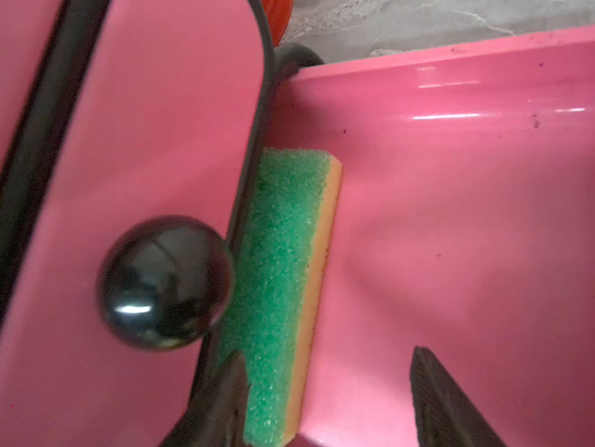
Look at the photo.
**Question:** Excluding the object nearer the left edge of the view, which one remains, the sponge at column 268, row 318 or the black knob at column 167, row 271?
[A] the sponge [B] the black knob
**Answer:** [A] the sponge

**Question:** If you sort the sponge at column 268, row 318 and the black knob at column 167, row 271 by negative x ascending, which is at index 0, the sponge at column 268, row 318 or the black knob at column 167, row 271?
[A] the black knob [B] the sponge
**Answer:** [B] the sponge

